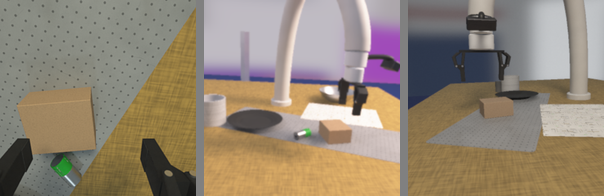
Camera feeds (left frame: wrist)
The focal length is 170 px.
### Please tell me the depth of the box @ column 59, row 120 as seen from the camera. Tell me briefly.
The camera is 20.2 cm from the box @ column 59, row 120.

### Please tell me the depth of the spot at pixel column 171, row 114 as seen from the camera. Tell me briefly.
The camera is 25.3 cm from the spot at pixel column 171, row 114.

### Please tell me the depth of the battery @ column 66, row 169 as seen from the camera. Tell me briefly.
The camera is 26.1 cm from the battery @ column 66, row 169.

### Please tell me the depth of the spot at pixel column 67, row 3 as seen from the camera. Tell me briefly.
The camera is 19.2 cm from the spot at pixel column 67, row 3.

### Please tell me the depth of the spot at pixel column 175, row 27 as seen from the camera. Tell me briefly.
The camera is 20.4 cm from the spot at pixel column 175, row 27.

